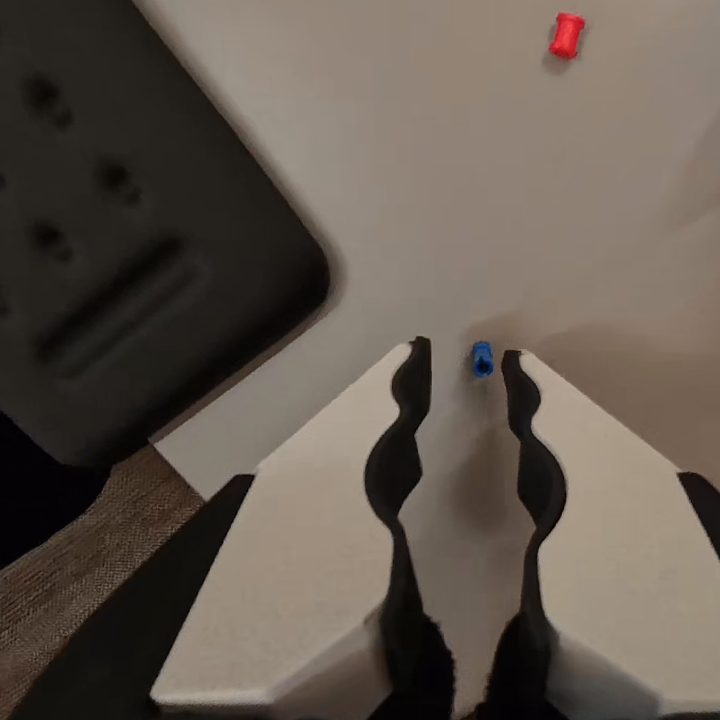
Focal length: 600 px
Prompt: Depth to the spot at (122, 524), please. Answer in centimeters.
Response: ~105.4 centimeters.

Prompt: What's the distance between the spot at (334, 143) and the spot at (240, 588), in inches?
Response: ~5.0 inches.

